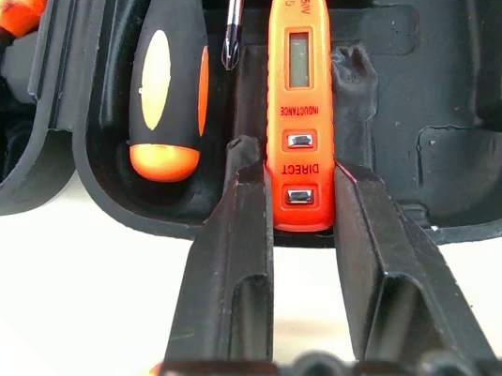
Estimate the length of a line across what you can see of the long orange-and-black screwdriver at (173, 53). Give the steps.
Physical size ≈ 2.2 cm
Edges: (136, 53), (206, 53)
Size in the image = 206 − 136 = 70 px
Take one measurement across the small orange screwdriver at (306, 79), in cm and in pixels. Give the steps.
Physical size ≈ 1.6 cm
Edges: (267, 79), (331, 79)
Size in the image = 331 − 267 = 64 px
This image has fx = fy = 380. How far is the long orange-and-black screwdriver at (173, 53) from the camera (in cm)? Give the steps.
Distance from the camera = focal length × physical size / size in the image = 380 × 2.2 / 70 = 11.9 cm
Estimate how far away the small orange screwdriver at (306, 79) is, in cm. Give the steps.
Distance from the camera = focal length × physical size / size in the image = 380 × 1.6 / 64 = 9.5 cm
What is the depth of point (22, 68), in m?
0.121
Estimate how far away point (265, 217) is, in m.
0.070
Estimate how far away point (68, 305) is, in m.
0.131
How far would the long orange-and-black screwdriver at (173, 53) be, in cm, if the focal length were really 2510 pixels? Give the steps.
Distance from the camera = focal length × physical size / size in the image = 2510 × 2.2 / 70 = 78.9 cm
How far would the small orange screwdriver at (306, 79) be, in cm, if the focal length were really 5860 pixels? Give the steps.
Distance from the camera = focal length × physical size / size in the image = 5860 × 1.6 / 64 = 146.5 cm
